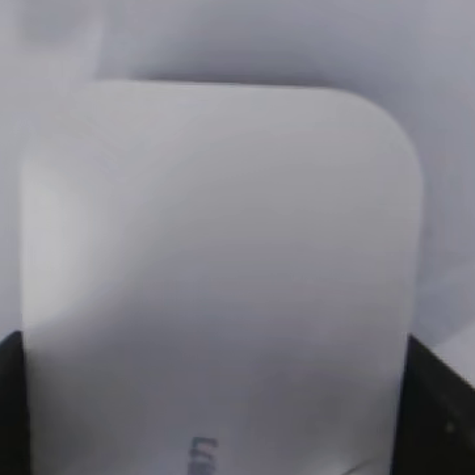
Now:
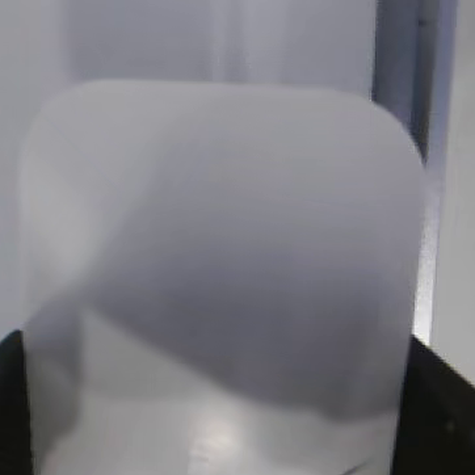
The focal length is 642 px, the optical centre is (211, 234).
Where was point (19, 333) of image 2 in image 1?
on the gripper
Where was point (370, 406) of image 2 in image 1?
moved
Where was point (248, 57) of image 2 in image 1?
out of view
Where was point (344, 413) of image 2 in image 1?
moved
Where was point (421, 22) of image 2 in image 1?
out of view
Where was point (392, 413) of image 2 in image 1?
on the gripper
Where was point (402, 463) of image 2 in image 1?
on the gripper
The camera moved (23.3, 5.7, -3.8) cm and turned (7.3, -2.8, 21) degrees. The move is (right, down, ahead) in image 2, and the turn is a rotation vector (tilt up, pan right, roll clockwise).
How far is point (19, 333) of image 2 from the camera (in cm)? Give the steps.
Match in image 1: it moves with the camera, so can't triangulate
Depth by eye ≈ 11.4 cm
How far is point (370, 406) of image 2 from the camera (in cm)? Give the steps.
Match in image 1: it moved, so can't triangulate
Depth by eye ≈ 10.3 cm
